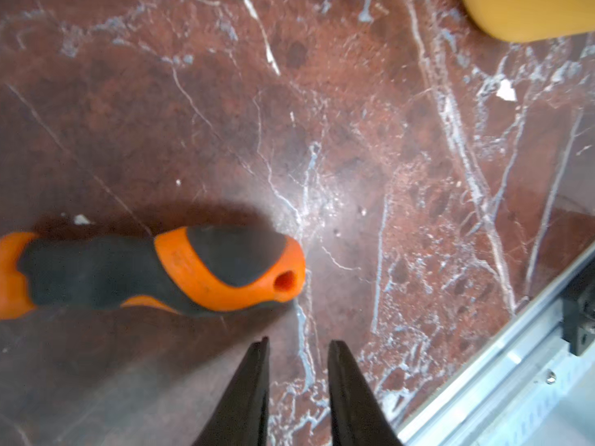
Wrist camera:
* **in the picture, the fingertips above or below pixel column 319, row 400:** above
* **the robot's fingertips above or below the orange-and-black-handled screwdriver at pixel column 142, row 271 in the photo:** below
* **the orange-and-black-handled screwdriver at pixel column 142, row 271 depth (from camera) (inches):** 3
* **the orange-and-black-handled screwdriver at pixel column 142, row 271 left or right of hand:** left
